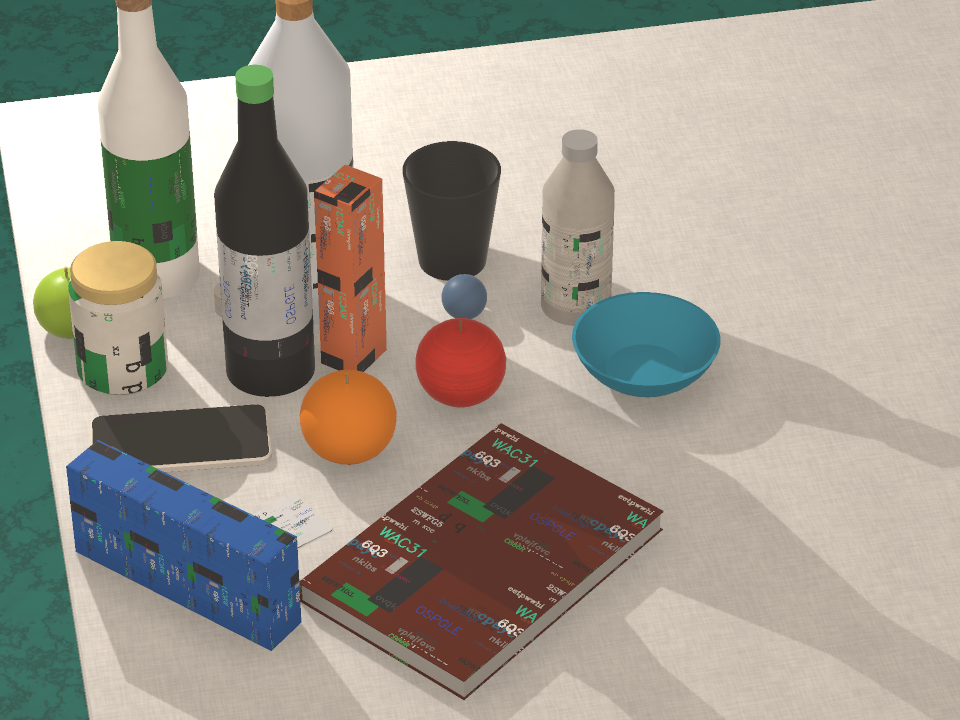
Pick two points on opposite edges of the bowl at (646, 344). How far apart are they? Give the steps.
Real span ≈ 12.3 cm
Endpoints: (573, 344), (719, 344)
Span in pixels = 719 - 573 = 146 px
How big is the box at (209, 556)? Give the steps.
Real span ≈ 20.7 cm
Endpoints: (68, 485), (299, 601)
Span in pixels = sqrt((299 - 68)^2 + (601 - 485)^2) = 258 px
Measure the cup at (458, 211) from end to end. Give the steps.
Real span ≈ 11.9 cm
Endpoints: (446, 141), (470, 274)
Span in pixels = sqrt((470 - 446)^2 + (274 - 141)^2) = 135 px
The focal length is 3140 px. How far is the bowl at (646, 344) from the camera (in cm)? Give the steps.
Distance = focal length * real span / span in pixels = 3140 * 12.3 / 146 = 264.5 cm
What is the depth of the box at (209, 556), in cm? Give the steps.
Distance = focal length * real span / span in pixels = 3140 * 20.7 / 258 = 251.9 cm
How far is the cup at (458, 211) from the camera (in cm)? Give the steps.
Distance = focal length * real span / span in pixels = 3140 * 11.9 / 135 = 276.8 cm
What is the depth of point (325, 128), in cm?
260.1
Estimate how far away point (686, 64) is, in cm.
303.4
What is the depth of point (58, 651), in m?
3.398
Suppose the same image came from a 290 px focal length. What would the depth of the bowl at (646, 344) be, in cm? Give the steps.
Distance = focal length * real span / span in pixels = 290 * 12.3 / 146 = 24.4 cm
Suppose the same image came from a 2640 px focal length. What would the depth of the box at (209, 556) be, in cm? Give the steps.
Distance = focal length * real span / span in pixels = 2640 * 20.7 / 258 = 211.8 cm
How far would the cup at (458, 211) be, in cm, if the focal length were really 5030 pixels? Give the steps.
Distance = focal length * real span / span in pixels = 5030 * 11.9 / 135 = 443.4 cm
